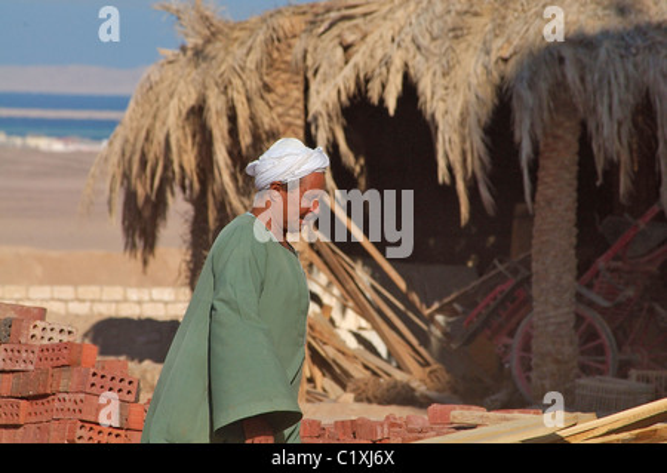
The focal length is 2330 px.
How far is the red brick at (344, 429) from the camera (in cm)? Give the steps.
Edges: (343, 419), (343, 441)
True size ≈ 11.1 cm
Apparent size = 441 − 419 = 22 px
Depth = focal length × true size ÷ apparent size = 2330 × 11.1 ÷ 22 = 1175.6 cm
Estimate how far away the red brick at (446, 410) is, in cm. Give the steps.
Edges: (426, 410), (486, 410)
True size ≈ 29.1 cm
Apparent size = 486 − 426 = 60 px
Depth = focal length × true size ÷ apparent size = 2330 × 29.1 ÷ 60 = 1130.0 cm
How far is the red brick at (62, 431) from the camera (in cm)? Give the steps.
Edges: (49, 431), (76, 431)
True size ≈ 14.2 cm
Apparent size = 76 − 49 = 27 px
Depth = focal length × true size ÷ apparent size = 2330 × 14.2 ÷ 27 = 1225.4 cm
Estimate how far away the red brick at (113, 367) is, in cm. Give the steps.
Edges: (95, 364), (128, 367)
True size ≈ 18.1 cm
Apparent size = √((128 − 95)² + (367 − 364)²) = 33 px
Depth = focal length × true size ÷ apparent size = 2330 × 18.1 ÷ 33 = 1278.0 cm
